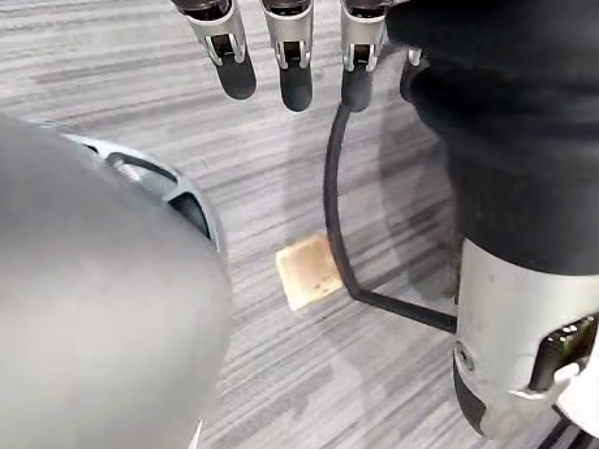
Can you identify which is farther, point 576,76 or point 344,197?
point 344,197

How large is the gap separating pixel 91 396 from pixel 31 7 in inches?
22.99

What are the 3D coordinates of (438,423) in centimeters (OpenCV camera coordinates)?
(30.6, 43.6, 86.7)

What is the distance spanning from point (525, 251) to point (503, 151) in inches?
0.80

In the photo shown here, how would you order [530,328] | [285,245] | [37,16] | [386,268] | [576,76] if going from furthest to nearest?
[386,268], [285,245], [37,16], [530,328], [576,76]

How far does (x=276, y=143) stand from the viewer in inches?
26.09

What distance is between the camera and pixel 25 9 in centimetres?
51.7

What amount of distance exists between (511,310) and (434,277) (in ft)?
2.808

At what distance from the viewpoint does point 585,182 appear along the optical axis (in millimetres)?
57

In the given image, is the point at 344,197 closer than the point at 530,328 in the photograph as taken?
No

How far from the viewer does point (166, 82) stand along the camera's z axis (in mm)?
582

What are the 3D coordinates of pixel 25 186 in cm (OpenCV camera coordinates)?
(-8.5, -1.2, 13.2)

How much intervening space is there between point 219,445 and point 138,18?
65.3 cm

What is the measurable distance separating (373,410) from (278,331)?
0.908ft

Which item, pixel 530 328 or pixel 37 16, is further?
pixel 37 16

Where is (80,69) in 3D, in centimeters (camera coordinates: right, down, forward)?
(-28.7, -20.6, 54.2)

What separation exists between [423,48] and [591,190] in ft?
0.117

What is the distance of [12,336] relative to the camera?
106 mm

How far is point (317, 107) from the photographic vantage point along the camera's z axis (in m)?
0.691

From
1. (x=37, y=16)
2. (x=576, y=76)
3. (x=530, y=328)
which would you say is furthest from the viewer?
(x=37, y=16)

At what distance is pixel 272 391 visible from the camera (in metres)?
0.693

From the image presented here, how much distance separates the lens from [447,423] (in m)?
0.879

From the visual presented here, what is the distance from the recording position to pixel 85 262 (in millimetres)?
134
